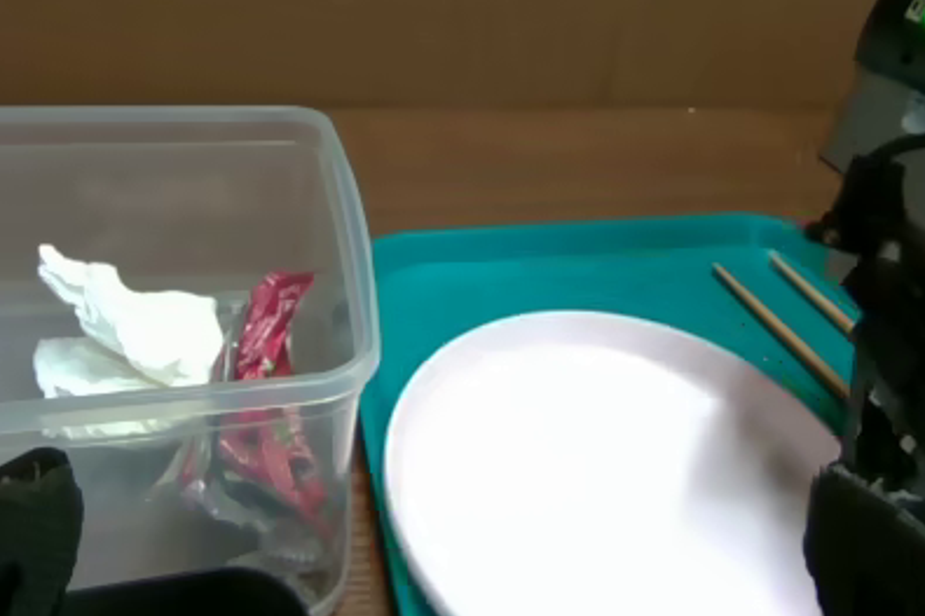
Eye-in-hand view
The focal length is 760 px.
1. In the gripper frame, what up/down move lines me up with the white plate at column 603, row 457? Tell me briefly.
Go 15.1cm down.
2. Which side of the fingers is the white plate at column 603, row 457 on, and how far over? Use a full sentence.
The sideways correction needed to align the end effector with the white plate is 6.4cm right.
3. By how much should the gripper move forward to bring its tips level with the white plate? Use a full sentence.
Along where the gripper points, the separation between its tips and the white plate is 16.6cm.
